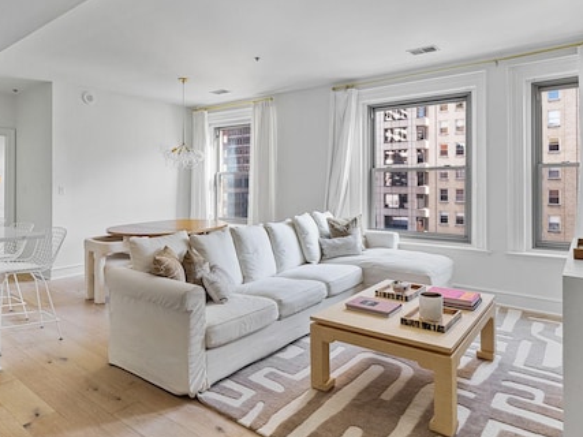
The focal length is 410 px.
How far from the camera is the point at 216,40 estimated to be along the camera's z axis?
365 centimetres

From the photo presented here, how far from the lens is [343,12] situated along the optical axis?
3.08 meters

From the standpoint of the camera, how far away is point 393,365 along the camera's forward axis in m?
2.88

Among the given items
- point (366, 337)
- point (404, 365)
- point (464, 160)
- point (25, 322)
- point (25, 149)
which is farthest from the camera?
point (25, 149)

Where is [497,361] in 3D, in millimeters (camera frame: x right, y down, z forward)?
(1438, 988, 2954)

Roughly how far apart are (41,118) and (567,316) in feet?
19.9

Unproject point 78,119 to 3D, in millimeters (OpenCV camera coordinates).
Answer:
(-2925, -1365, 5491)

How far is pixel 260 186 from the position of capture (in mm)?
6111

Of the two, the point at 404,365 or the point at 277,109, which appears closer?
the point at 404,365

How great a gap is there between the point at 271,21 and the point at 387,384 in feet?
9.18

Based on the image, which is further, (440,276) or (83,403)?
(440,276)

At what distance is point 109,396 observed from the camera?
8.17 ft

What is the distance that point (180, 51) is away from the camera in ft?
13.0

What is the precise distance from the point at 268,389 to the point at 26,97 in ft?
18.0

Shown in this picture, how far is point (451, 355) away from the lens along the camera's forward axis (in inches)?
83.4

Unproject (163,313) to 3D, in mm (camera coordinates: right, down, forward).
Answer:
(-776, 568, 2505)

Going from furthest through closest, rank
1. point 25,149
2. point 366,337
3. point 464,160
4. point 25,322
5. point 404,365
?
point 25,149 > point 464,160 > point 25,322 > point 404,365 > point 366,337

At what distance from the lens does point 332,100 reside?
17.4 feet

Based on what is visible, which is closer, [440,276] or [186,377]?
[186,377]

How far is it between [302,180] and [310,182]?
14cm

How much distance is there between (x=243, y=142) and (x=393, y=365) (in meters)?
4.68

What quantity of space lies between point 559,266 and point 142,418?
382 centimetres

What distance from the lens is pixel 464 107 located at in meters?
4.57
